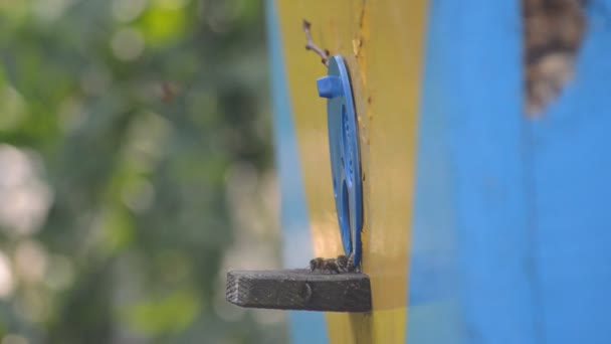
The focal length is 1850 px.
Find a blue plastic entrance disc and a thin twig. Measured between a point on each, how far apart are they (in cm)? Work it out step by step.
Blue plastic entrance disc: pixel (343, 152), depth ≈ 108.8 cm
Thin twig: pixel (313, 45), depth ≈ 115.8 cm
Offset across the image ≈ 7.0 cm
Depth offset = 115.8 − 108.8 = 7.0 cm
Straight-line distance = √(offset across the image² + depth offset²) = √(7.0² + 7.0²) = 9.9 cm
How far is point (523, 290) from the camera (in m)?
0.84
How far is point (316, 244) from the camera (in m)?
1.24
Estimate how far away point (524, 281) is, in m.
0.84
